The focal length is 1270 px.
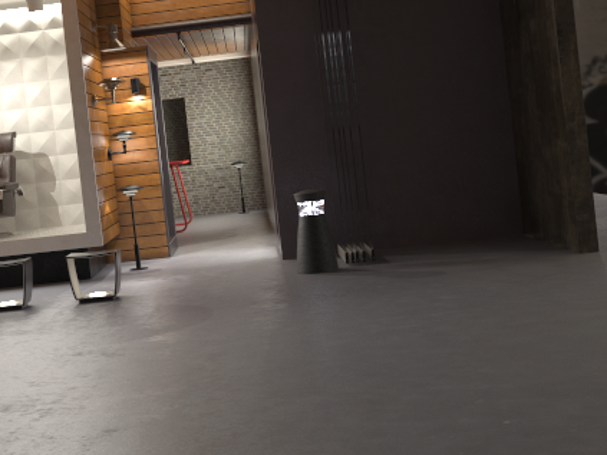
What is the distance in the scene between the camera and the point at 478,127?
40.1 ft

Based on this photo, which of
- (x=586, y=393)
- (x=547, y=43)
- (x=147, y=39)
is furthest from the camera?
(x=147, y=39)

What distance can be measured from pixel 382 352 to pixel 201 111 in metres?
15.1

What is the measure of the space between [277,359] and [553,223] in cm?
489

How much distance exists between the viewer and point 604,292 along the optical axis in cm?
812

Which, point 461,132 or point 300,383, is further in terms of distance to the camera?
point 461,132

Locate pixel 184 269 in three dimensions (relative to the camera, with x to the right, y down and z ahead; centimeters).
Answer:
(-115, 40, 1227)

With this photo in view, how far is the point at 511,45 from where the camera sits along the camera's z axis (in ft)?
38.8

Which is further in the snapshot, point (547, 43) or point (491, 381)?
point (547, 43)

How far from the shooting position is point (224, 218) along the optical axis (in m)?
19.8

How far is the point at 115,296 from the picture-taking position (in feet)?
33.5

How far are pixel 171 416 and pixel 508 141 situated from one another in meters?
7.31

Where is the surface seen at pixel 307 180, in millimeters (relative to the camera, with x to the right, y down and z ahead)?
(35, -451, 12180)

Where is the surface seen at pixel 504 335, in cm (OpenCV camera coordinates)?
(104, 56, 689)

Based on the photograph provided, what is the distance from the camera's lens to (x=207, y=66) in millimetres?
21393

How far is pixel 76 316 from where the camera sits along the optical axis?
9.40m

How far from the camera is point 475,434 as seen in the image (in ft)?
15.8

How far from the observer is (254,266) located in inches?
467

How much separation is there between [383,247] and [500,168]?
1309mm

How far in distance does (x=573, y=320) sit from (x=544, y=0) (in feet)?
13.3

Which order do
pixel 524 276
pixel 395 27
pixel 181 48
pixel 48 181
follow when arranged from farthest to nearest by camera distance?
pixel 181 48 > pixel 48 181 > pixel 395 27 > pixel 524 276

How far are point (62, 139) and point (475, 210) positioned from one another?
4.46m

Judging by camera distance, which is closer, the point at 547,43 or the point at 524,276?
the point at 524,276
